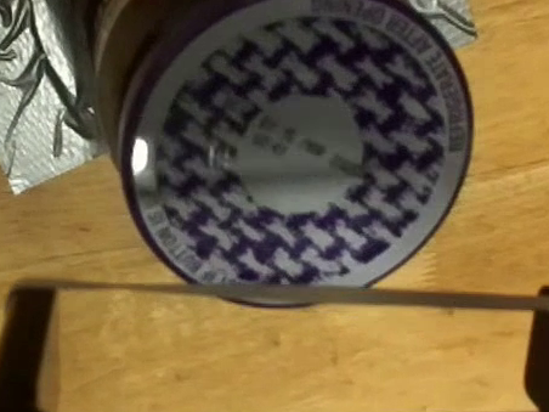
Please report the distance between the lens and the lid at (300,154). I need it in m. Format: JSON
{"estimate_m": 0.170}
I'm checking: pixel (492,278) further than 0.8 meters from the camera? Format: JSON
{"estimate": false}
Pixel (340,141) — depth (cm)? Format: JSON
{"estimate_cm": 17.0}
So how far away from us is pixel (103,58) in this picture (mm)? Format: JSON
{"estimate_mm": 194}
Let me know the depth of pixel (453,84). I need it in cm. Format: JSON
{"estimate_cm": 16.9}
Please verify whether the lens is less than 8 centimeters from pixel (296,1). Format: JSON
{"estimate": false}
